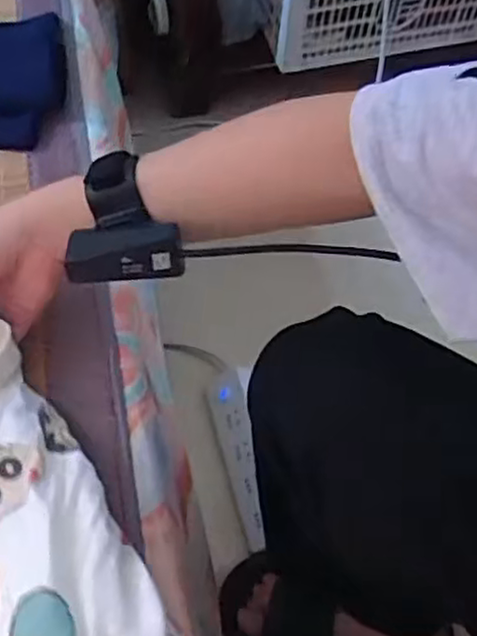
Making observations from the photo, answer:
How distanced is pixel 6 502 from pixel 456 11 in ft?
3.44

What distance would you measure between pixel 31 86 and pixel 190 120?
1.754 ft

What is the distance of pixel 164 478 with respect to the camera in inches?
19.84

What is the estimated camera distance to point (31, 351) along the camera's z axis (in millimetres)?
530

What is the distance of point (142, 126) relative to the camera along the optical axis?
1.11 meters

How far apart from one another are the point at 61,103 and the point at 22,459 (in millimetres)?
337

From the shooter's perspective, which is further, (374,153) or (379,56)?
(379,56)

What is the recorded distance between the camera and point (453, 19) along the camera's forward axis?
1.15 metres

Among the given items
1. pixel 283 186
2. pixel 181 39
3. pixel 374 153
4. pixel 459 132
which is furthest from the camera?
pixel 181 39

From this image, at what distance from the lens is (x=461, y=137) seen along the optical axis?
329 millimetres

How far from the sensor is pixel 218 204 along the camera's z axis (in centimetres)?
44.0

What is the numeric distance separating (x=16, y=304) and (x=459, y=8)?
950 mm

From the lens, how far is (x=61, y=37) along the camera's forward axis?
2.232 feet

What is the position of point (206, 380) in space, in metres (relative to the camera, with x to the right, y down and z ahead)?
(-0.043, 0.085, 0.927)

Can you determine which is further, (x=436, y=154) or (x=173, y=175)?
(x=173, y=175)

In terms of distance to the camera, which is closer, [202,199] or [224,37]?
[202,199]

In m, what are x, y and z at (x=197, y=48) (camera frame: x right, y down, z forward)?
(-0.063, -0.417, 1.083)

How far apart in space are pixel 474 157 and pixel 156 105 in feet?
2.92

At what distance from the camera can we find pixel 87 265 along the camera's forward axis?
42.2cm

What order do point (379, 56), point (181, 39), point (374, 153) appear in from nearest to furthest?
1. point (374, 153)
2. point (181, 39)
3. point (379, 56)

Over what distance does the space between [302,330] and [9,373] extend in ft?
0.69

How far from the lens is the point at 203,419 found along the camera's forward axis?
3.032 feet

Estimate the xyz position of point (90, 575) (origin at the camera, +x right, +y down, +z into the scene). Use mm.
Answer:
(-89, 156, 413)
